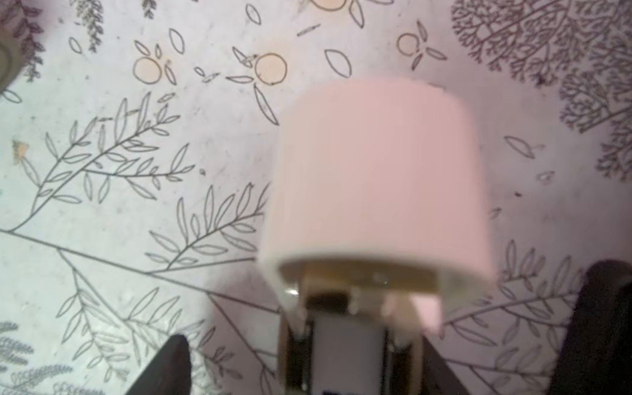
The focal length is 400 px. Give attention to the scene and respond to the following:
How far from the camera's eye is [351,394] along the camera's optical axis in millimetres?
87

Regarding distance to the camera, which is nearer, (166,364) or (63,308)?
(166,364)

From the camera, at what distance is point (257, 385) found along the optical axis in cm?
10.9

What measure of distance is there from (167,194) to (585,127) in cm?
10.5

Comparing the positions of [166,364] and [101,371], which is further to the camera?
[101,371]

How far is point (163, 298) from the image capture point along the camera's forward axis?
0.357 feet

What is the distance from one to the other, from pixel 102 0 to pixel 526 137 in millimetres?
116

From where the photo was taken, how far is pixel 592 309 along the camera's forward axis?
9.8 centimetres

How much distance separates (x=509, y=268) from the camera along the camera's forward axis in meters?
0.103

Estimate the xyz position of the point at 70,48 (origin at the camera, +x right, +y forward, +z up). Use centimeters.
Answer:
(-6.8, 10.4, 3.9)

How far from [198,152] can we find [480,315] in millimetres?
80

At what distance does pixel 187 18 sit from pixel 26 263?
0.076 meters

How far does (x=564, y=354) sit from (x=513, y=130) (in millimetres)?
50

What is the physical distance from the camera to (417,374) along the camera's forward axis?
0.274 ft

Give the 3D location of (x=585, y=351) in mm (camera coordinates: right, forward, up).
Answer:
(59, 98, -31)

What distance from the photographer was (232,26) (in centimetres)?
10.1

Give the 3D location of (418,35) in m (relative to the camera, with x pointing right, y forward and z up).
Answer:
(0.026, 0.099, 0.039)

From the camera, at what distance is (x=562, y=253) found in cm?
10.2

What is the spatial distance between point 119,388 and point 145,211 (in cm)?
4.4

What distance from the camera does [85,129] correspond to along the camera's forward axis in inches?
4.16
